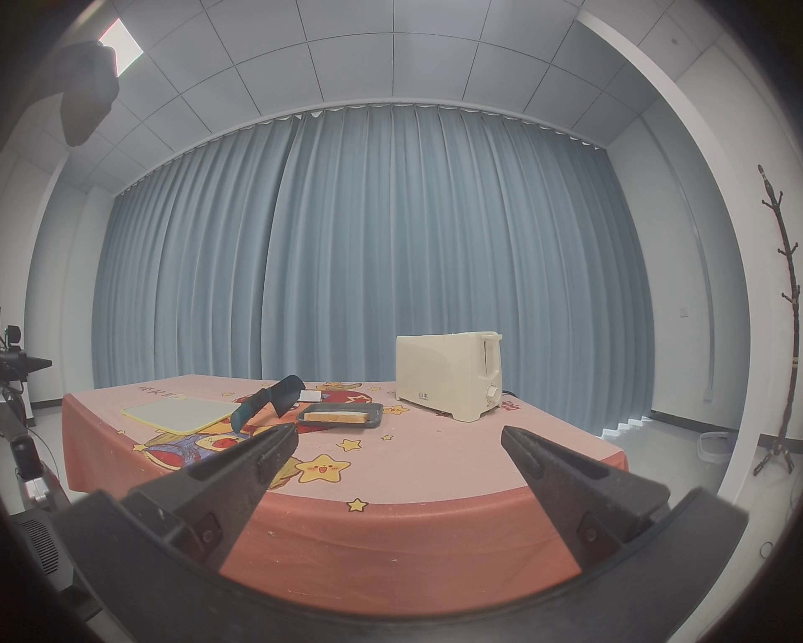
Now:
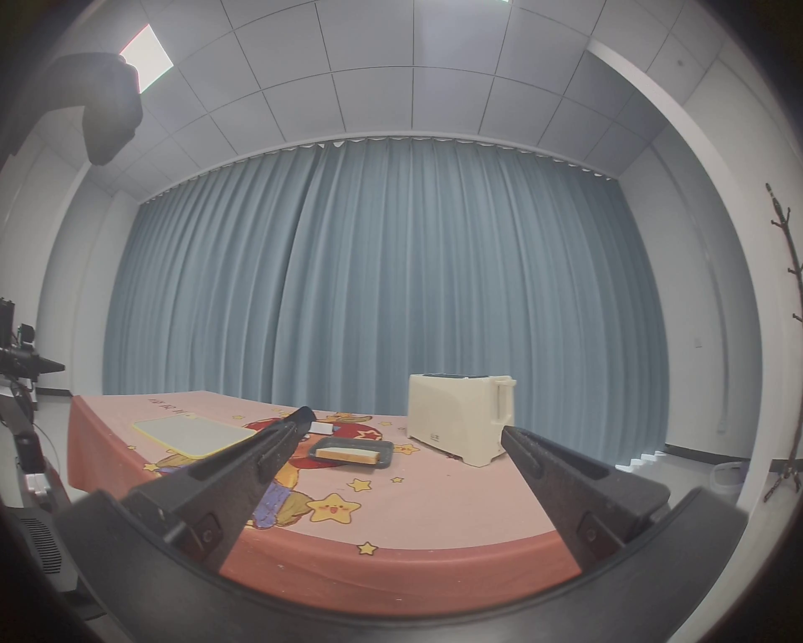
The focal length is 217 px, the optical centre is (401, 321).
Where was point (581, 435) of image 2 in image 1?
[568, 399]
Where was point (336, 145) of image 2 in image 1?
[314, 115]
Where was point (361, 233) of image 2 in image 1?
[343, 203]
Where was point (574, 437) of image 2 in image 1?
[562, 401]
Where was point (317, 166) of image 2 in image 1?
[294, 138]
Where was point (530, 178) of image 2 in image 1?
[516, 145]
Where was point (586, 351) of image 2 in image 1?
[573, 317]
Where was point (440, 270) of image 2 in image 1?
[425, 237]
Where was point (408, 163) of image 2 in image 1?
[390, 131]
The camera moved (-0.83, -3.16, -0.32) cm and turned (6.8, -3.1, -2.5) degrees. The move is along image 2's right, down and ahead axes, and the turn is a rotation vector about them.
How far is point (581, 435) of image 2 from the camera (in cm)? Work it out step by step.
In image 1: (568, 399)
Lens distortion: too large to triangulate
Depth ≈ 110.2 cm
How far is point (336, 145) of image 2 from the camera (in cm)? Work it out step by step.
In image 1: (314, 115)
Lens distortion: too large to triangulate
Depth ≈ 160.2 cm
